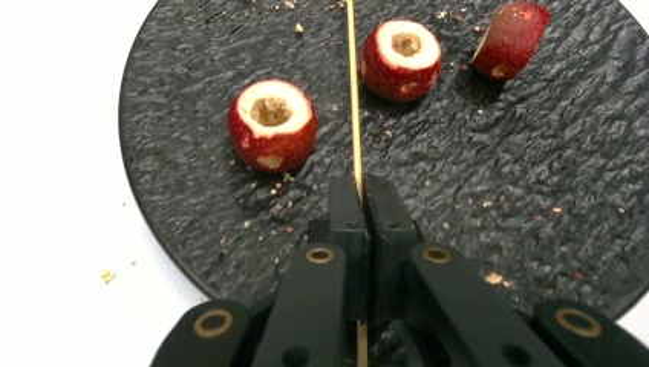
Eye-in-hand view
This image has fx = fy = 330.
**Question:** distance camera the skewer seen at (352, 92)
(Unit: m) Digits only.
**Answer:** 0.134

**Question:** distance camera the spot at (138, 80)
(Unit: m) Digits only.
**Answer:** 0.122

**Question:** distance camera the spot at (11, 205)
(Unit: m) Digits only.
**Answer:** 0.125

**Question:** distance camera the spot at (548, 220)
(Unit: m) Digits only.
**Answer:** 0.112

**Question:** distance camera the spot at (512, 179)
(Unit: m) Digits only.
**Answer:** 0.122

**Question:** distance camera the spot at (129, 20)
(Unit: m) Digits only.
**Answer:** 0.163

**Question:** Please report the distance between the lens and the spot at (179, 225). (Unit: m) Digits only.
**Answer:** 0.102

